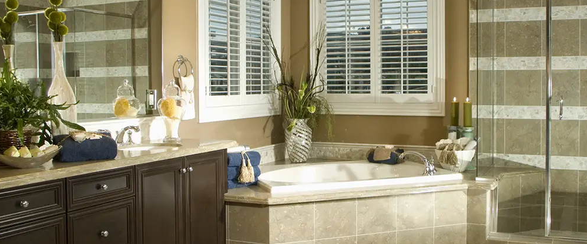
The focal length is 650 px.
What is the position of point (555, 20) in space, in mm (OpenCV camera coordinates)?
(1724, -671, 4213)

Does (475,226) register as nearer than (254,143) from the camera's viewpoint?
Yes

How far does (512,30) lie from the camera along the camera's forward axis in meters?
4.43

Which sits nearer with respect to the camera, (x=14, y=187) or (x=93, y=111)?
(x=14, y=187)

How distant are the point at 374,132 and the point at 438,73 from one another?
0.70 metres

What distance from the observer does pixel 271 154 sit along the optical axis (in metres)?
5.20

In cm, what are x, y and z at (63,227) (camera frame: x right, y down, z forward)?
(-92, 43, 265)

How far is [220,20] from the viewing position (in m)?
4.43

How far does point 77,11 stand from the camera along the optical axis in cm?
323

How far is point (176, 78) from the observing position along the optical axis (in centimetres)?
399

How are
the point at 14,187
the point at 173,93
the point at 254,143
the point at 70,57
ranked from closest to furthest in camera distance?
the point at 14,187
the point at 70,57
the point at 173,93
the point at 254,143

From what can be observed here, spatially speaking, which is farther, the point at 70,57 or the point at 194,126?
the point at 194,126

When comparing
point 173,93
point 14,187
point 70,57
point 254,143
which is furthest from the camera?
point 254,143

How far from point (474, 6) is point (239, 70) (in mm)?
1806

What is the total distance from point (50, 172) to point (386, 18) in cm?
320

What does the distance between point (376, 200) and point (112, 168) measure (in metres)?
1.69

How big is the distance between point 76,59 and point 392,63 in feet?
8.61

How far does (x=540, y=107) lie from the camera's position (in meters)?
4.33

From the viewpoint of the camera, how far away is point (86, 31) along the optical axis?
10.8 feet

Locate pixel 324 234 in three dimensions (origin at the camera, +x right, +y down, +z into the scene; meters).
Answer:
(0.18, 0.66, 3.83)

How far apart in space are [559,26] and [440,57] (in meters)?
0.95

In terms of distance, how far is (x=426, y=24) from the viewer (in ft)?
16.3

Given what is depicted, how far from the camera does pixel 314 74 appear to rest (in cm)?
521
